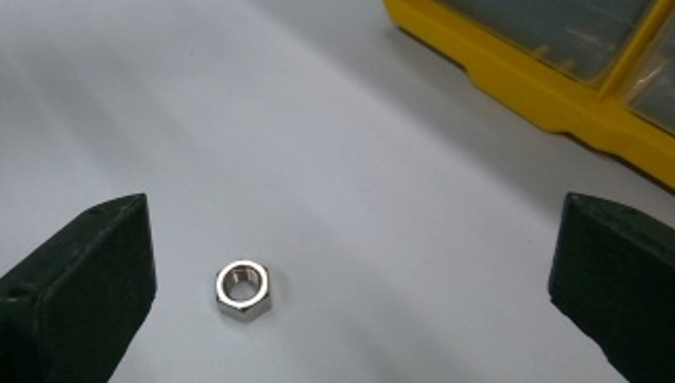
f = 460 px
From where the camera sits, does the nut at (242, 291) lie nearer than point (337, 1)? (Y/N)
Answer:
Y
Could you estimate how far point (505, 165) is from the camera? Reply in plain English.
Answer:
The camera is separated from point (505, 165) by 22.8 centimeters.
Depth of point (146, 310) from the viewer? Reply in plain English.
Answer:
The camera is separated from point (146, 310) by 9.1 centimeters.
